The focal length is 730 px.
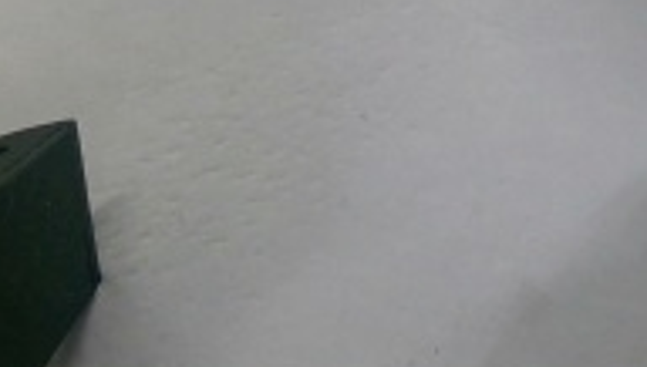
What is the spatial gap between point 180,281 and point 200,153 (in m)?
0.02

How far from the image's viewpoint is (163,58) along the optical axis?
113mm

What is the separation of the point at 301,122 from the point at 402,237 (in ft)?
0.07

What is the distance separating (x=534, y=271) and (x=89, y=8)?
79mm

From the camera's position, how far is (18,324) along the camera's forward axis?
77mm

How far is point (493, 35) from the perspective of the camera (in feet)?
0.37

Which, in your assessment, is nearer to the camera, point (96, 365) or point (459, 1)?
point (96, 365)

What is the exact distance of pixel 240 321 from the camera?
0.315 feet

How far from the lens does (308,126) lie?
108 mm

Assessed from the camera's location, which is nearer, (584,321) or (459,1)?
(584,321)

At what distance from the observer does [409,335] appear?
0.309 feet

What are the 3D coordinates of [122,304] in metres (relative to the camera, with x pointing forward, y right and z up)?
(0.098, -0.026, -0.016)

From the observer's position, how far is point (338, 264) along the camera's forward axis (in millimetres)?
99

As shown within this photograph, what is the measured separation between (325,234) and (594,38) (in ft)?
0.17

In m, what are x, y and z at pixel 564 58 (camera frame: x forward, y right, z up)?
(0.111, 0.038, 0.019)

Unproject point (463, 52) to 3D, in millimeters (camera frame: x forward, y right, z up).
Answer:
(112, 22, 20)

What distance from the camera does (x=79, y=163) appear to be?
0.09 meters

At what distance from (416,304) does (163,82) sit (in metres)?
0.05

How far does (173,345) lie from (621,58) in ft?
0.26

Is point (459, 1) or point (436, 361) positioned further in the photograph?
point (459, 1)

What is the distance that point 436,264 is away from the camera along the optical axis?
9.8 centimetres
